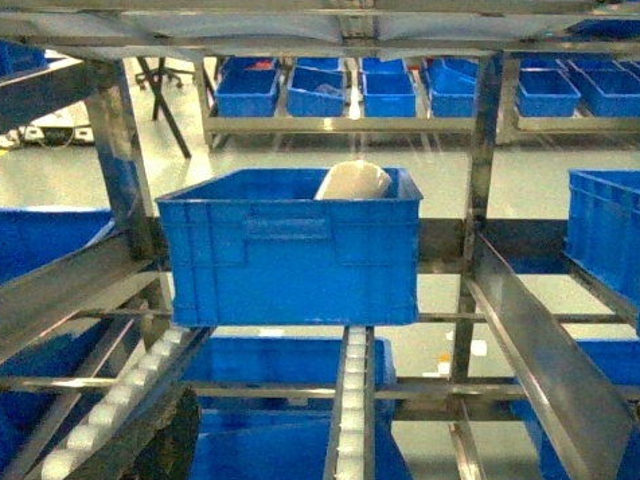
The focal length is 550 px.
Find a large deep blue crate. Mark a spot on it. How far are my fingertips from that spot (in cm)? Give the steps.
Where the fingertips would meet: at (429, 404), depth ≈ 10.0 cm
Large deep blue crate: at (265, 253), depth ≈ 65.5 cm
Forward = object depth - fingertip depth = 65.5 - 10.0 = 55.5 cm
Right of the fingertips ≈ -14.8 cm
Down from the fingertips ≈ -5.6 cm
Total distance = √(forward² + right² + down²) = √(55.5² + (-14.8)² + (-5.6)²) = 57.7 cm
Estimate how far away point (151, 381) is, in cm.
57.9
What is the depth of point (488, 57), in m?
0.891
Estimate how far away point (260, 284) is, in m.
0.670
